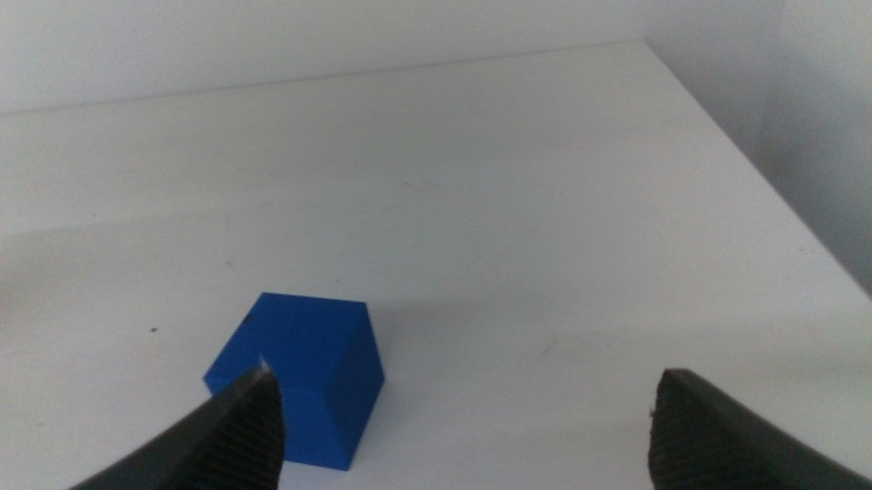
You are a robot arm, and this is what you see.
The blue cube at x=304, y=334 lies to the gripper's left.
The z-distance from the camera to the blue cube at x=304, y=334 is twenty-five centimetres.
